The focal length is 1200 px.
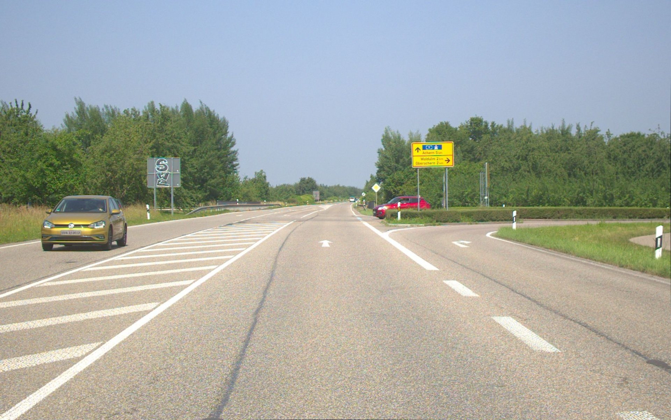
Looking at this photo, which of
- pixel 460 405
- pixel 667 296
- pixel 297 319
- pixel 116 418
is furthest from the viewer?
pixel 667 296

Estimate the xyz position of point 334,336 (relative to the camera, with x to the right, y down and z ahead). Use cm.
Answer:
(2, 136, 1254)

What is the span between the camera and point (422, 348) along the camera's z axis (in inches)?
457

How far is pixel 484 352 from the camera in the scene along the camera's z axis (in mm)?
11315

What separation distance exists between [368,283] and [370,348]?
793 centimetres

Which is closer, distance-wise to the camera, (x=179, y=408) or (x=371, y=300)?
(x=179, y=408)

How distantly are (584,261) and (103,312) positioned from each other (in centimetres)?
1459

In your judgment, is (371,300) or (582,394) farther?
(371,300)

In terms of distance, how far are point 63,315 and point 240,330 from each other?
2.72 meters

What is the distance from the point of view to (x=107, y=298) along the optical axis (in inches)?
661

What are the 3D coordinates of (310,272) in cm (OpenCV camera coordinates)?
(-42, 123, 2233)

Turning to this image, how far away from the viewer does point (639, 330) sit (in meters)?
13.2

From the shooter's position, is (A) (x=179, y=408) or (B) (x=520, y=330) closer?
(A) (x=179, y=408)

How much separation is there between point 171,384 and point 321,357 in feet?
6.09

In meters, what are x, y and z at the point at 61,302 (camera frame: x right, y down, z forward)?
(-3.67, 1.29, 16.15)

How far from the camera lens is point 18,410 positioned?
27.2ft

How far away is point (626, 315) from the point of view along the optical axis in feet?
48.8

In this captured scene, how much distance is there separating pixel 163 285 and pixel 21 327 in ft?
19.4

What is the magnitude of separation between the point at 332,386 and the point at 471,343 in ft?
9.90

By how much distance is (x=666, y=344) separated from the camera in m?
12.0

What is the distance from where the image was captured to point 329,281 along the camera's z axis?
65.4ft

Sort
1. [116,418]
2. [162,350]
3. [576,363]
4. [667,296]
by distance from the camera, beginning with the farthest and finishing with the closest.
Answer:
[667,296] > [162,350] > [576,363] > [116,418]

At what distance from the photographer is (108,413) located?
27.0 ft
